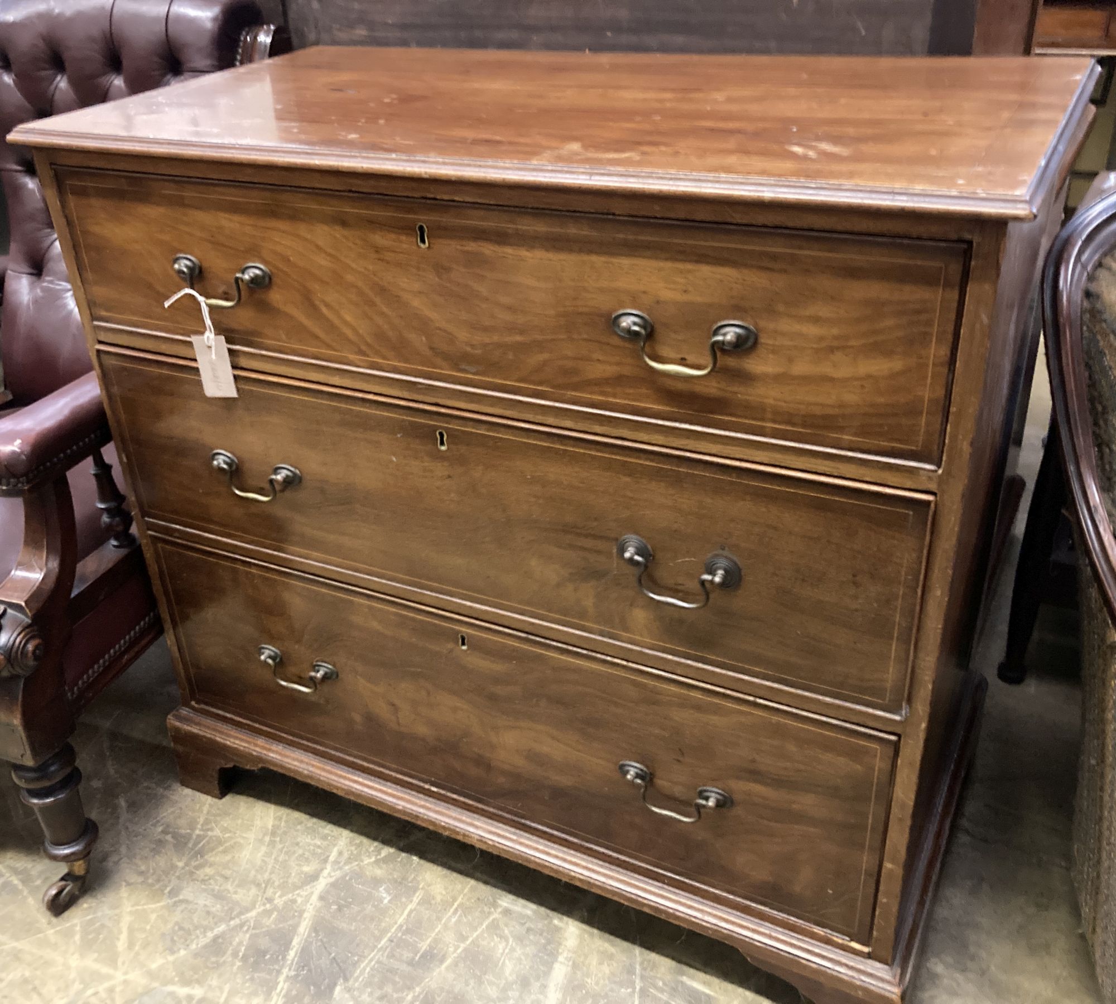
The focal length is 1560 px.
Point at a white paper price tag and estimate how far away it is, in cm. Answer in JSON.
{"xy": [210, 352], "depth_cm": 159.3}
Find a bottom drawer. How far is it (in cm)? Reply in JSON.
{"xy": [546, 734], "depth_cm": 166.2}
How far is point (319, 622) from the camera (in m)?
1.748
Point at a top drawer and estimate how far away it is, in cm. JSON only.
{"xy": [549, 303], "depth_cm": 140.2}
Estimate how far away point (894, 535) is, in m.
1.364
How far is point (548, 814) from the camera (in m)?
1.725
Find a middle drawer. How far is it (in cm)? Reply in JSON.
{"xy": [548, 524], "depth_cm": 151.9}
